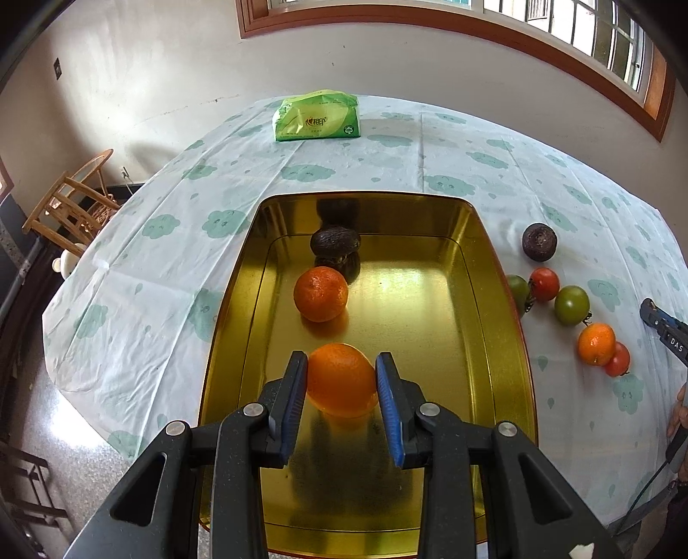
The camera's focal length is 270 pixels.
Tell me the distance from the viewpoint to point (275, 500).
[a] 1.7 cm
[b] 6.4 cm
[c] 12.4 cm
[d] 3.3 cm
[c]
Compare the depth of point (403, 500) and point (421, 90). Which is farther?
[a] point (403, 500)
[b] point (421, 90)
[b]
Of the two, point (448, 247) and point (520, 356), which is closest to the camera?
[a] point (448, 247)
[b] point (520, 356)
[b]
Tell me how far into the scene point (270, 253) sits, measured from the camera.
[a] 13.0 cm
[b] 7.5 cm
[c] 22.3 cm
[c]
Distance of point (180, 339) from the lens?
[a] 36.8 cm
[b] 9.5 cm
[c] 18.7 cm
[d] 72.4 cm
[c]
